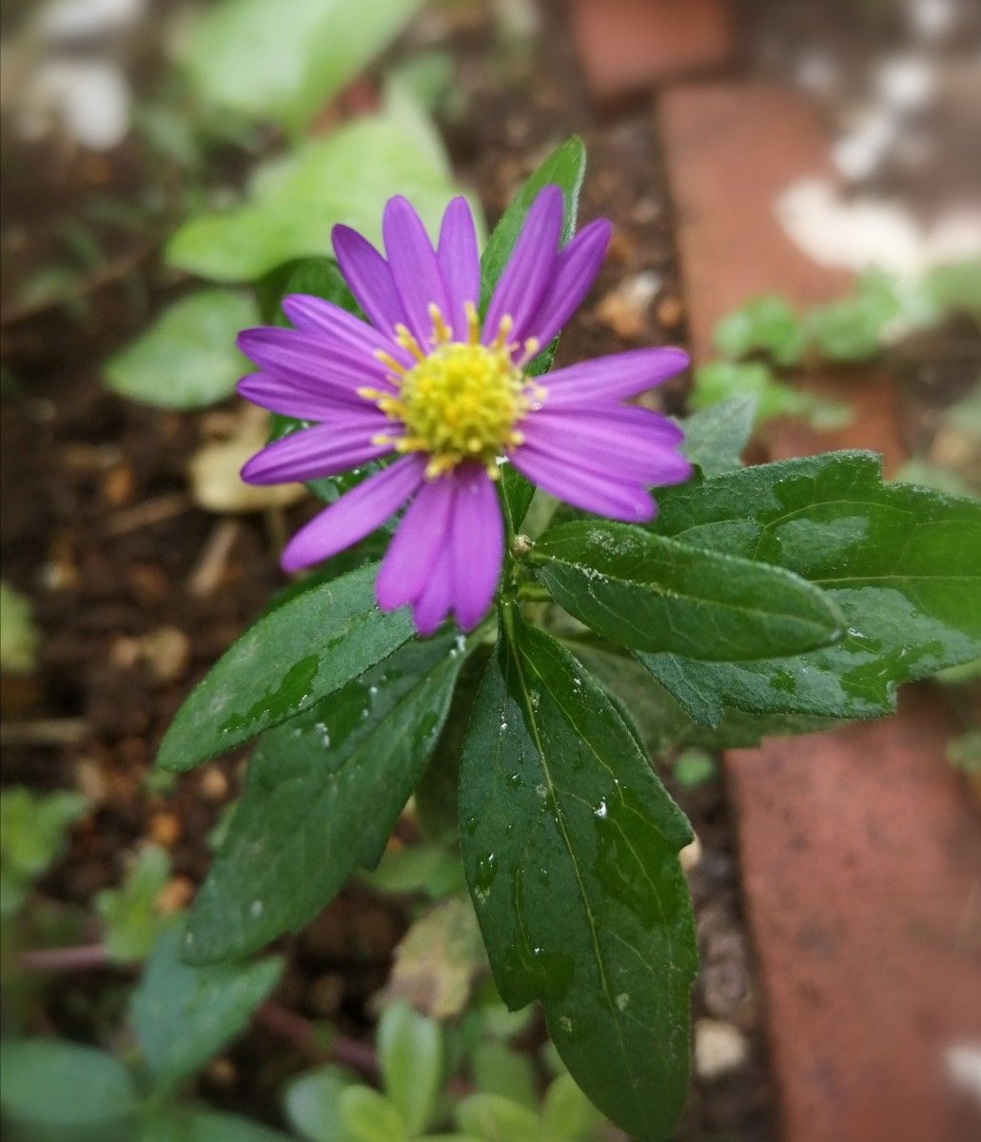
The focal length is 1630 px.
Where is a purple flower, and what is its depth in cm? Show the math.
Pixel: (455, 402)
Edge pixels: (243, 470), (680, 350)
Apparent size = √((680 - 243)² + (470 - 350)²) = 453 px
True size ≈ 3.8 cm
Distance from the camera = focal length × true size / apparent size = 1630 × 3.8 / 453 = 13.7 cm
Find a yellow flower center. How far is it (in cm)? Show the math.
Pixel: (458, 396)
Edge pixels: (376, 438), (538, 348)
Apparent size = √((538 - 376)² + (438 - 348)²) = 185 px
True size ≈ 1.6 cm
Distance from the camera = focal length × true size / apparent size = 1630 × 1.6 / 185 = 14.1 cm
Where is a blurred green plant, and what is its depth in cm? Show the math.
Pixel: (321, 195)
Edge pixels: (177, 266), (438, 136)
Apparent size = √((438 - 177)² + (266 - 136)²) = 292 px
True size ≈ 3.7 cm
Distance from the camera = focal length × true size / apparent size = 1630 × 3.7 / 292 = 20.7 cm
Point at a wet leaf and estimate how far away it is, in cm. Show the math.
Pixel: (321, 799)
Edge pixels: (198, 957), (451, 639)
Apparent size = √((451 - 198)² + (957 - 639)²) = 406 px
True size ≈ 3.9 cm
Distance from the camera = focal length × true size / apparent size = 1630 × 3.9 / 406 = 15.7 cm
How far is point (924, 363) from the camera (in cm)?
22.3
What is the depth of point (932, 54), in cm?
26.5
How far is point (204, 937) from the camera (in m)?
0.155
